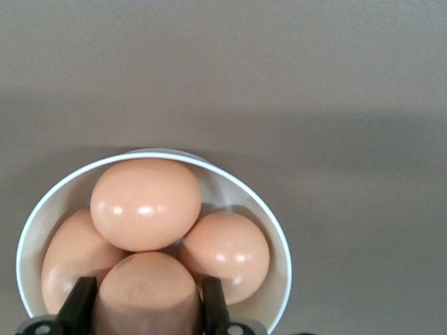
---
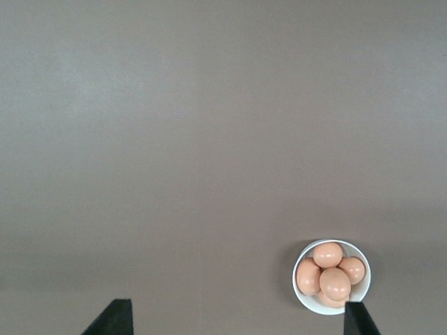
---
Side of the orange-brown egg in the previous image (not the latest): left.
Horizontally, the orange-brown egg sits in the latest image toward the right.
